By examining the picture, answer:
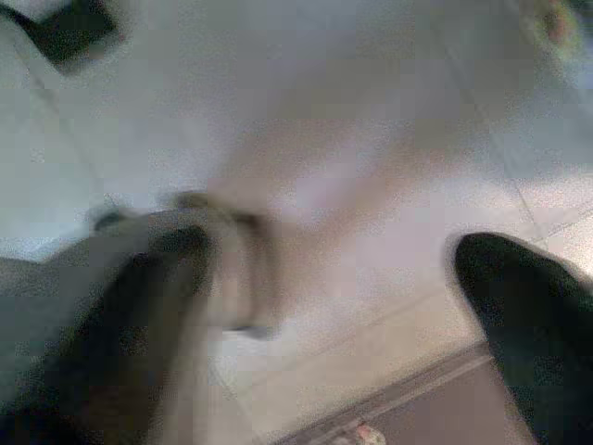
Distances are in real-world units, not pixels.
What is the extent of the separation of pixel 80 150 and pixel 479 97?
0.644 metres

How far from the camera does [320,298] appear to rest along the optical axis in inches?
25.17

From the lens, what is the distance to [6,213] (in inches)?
22.86

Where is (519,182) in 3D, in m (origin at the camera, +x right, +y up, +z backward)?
(0.371, 0.062, -0.636)

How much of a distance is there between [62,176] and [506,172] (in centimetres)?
71.6

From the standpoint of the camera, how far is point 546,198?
647 mm

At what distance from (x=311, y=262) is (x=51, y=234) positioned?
1.357 ft

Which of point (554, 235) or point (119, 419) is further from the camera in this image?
point (554, 235)

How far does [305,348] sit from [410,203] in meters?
0.304

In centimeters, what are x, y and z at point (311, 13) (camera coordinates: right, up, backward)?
(2.0, 32.6, -59.7)

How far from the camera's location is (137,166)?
1.932ft

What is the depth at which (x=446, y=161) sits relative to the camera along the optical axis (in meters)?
0.627

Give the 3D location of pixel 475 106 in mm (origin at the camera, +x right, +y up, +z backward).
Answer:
(291, 186, -623)

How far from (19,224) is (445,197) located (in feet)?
2.236

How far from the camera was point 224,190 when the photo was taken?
1.982 ft

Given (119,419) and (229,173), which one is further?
(229,173)

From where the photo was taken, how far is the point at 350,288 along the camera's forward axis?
25.22 inches

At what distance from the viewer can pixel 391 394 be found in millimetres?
666

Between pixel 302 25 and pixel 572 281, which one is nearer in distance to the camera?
pixel 572 281

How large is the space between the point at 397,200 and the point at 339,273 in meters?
0.156

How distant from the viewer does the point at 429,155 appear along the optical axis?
62.5cm
